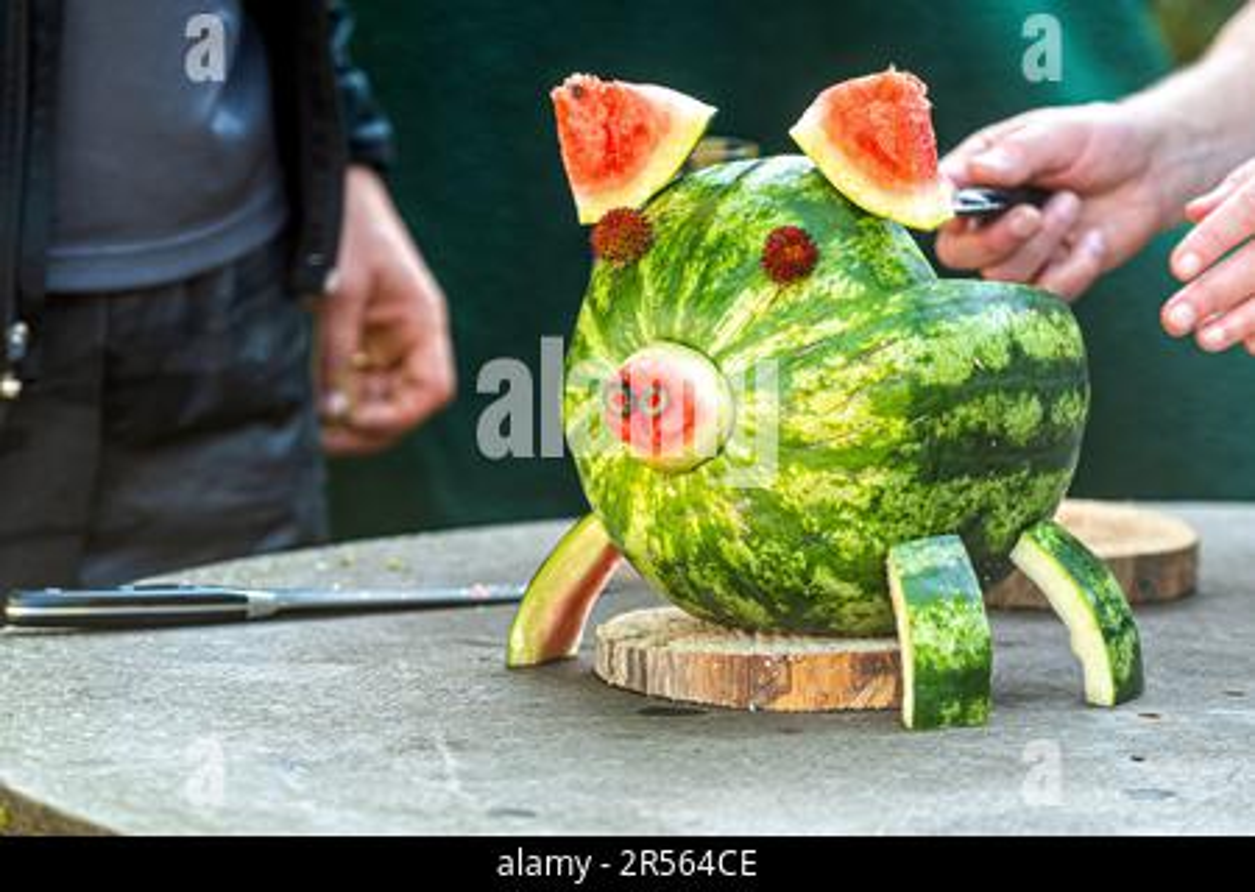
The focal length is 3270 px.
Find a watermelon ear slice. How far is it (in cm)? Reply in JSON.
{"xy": [623, 140], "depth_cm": 169.1}
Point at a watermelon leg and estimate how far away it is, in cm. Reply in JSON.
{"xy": [941, 634], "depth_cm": 160.2}
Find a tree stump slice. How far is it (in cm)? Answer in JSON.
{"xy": [746, 664], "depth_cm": 164.5}
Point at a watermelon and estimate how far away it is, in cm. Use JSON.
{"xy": [824, 413], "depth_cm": 161.1}
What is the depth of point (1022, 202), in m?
2.128
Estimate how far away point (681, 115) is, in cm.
168.1
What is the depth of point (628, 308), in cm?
166.6
